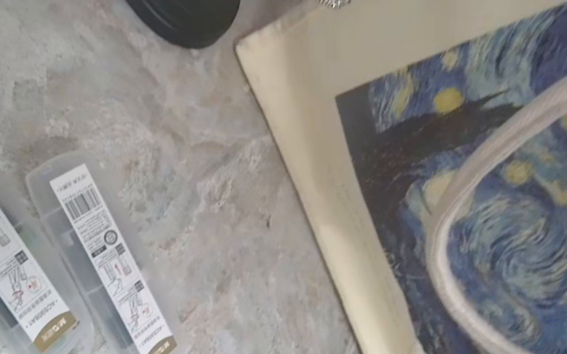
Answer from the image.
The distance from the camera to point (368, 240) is 384 mm.
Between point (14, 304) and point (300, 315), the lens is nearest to point (14, 304).
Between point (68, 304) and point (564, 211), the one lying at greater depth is point (564, 211).
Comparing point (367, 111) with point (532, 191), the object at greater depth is point (367, 111).
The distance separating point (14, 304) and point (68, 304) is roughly 27 mm.
